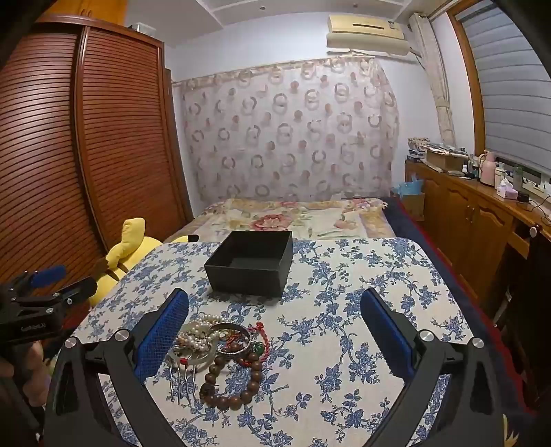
Prompt: Is the point at (334, 235) out past 60 centimetres from the camera? Answer yes or no.
Response: yes

Prompt: What's the depth to the point at (358, 333)? Roughly is fine.
Response: about 24 centimetres

Prompt: distance from camera to the point at (384, 329)? Roughly is fine.
Response: about 8 centimetres

Prompt: From the camera, how far is the point at (319, 286)? Roughly is fine.
Response: about 34 centimetres

